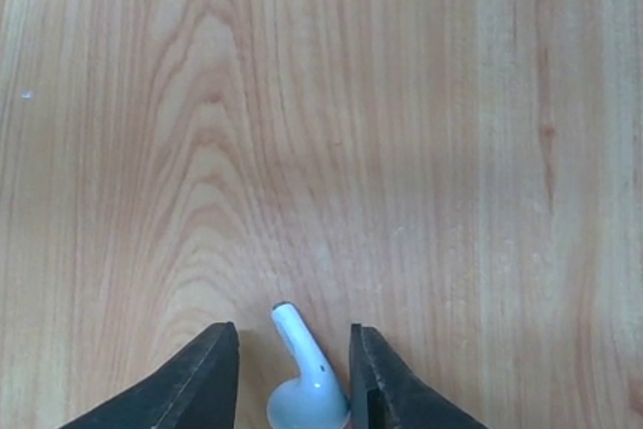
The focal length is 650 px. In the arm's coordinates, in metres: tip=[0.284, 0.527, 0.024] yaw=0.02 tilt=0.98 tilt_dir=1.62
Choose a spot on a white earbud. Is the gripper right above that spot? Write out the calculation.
White earbud: at (308, 390)
Going straight down, the gripper lands at: (291, 342)
Gap right in the picture ≈ 0.005 m
Gap up in the picture ≈ -0.011 m
Picture right, in the arm's axes = (cos(yaw), sin(yaw)) = (cos(0.02), sin(0.02)) = (1.000, 0.020)
Picture up, in the arm's axes = (-sin(yaw), cos(yaw)) = (-0.020, 1.000)
Move = gap right * picture right + gap up * picture up = 0.005 * (1.000, 0.020) + (-0.011) * (-0.020, 1.000) = (0.005, -0.011) m
Target = tip + move = (0.284, 0.527) + (0.005, -0.011) = (0.289, 0.516) m
Distance to move = sqrt(0.005^2 + (-0.011)^2) = 0.012 m
Lined up (within 0.02 m)? 0.012 < 0.02, so yes
